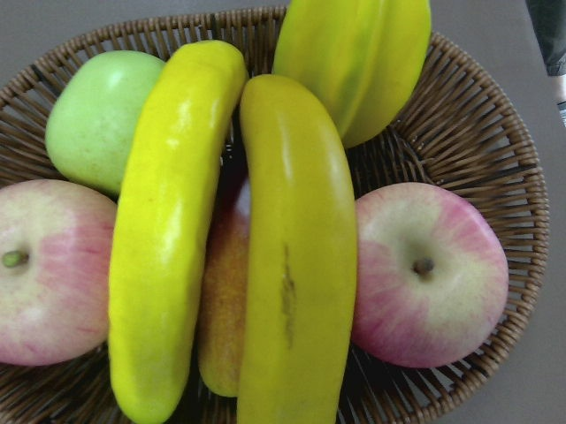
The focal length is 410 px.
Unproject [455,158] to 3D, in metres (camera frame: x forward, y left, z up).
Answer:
(0.240, -0.101, 0.031)

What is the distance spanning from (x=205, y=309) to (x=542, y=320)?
19.9 cm

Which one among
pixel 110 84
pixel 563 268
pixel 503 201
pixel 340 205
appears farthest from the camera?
pixel 563 268

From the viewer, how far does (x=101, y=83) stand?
19.0 cm

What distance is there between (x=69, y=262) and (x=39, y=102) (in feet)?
0.395

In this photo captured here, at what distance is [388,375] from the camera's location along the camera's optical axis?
0.205m

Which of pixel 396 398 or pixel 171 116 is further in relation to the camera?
pixel 396 398

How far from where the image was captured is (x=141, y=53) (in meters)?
0.206

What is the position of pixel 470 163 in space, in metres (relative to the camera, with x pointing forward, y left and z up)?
(0.235, -0.108, 0.027)

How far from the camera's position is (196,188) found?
0.161 m

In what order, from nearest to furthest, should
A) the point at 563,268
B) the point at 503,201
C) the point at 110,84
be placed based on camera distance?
the point at 110,84, the point at 503,201, the point at 563,268

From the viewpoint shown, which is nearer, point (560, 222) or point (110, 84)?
point (110, 84)

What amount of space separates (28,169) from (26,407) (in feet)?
0.421

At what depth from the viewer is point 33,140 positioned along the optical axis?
23.6 centimetres

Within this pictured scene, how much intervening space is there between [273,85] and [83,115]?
3.50 inches

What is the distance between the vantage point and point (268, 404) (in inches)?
5.82

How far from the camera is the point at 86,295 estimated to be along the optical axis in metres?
0.169

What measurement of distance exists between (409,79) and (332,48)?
47mm

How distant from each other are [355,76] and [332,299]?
0.100m

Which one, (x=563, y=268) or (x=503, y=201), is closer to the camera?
(x=503, y=201)

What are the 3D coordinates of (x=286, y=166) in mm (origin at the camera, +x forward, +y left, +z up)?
(154, -1, 17)

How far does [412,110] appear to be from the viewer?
0.814 feet

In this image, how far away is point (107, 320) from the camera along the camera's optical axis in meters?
0.174
